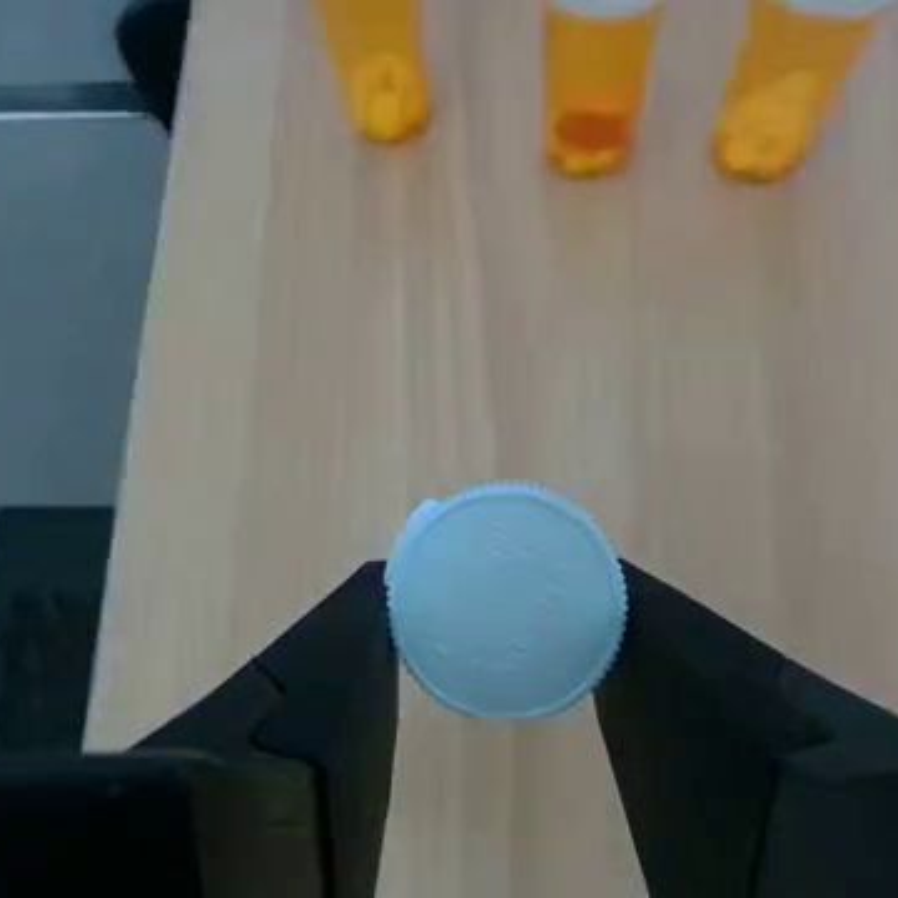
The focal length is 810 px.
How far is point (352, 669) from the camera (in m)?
0.07
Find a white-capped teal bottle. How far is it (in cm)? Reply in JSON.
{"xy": [505, 599], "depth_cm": 8.6}
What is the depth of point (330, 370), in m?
0.19
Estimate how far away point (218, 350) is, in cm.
19.7
